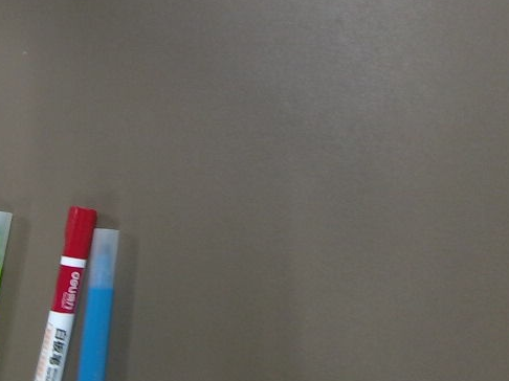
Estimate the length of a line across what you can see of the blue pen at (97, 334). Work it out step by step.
Real size: about 1.4 cm
Edge pixels: (83, 333), (108, 335)
Apparent size = sqrt((108 - 83)^2 + (335 - 333)^2) = 25 px
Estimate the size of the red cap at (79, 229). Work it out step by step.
Real size: about 3.0 cm
Edge pixels: (74, 256), (84, 207)
Apparent size = sqrt((84 - 74)^2 + (256 - 207)^2) = 50 px
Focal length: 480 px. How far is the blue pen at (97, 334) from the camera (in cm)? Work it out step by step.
Depth = focal length * real size / apparent size = 480 * 1.4 / 25 = 26.9 cm
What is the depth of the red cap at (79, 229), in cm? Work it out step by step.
Depth = focal length * real size / apparent size = 480 * 3.0 / 50 = 28.8 cm
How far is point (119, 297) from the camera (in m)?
0.295
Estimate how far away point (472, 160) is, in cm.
28.0
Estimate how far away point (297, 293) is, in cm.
28.2
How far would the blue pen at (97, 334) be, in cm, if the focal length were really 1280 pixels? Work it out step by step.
Depth = focal length * real size / apparent size = 1280 * 1.4 / 25 = 71.7 cm
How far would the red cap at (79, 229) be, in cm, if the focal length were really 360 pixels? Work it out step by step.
Depth = focal length * real size / apparent size = 360 * 3.0 / 50 = 21.6 cm
